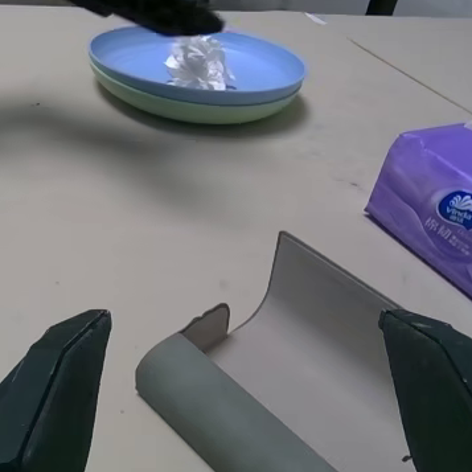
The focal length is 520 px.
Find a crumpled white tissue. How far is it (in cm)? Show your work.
Location: (198, 60)
Edges: (165, 63), (225, 63)
Size in the image = 225 - 165 = 60 px
Physical size ≈ 4.9 cm
Depth = focal length · physical size / size in the image = 520 · 4.9 / 60 = 42.5 cm
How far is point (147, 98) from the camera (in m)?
0.395
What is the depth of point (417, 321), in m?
0.111
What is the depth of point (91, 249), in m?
0.284
